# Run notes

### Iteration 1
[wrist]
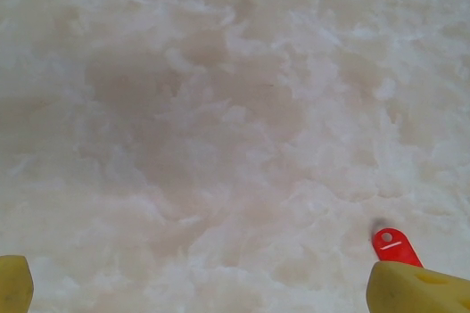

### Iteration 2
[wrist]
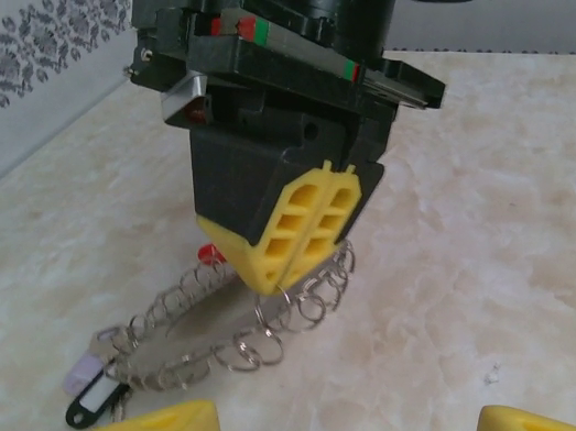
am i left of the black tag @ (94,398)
No.

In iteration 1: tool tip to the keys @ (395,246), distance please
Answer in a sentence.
I estimate 7.9 inches.

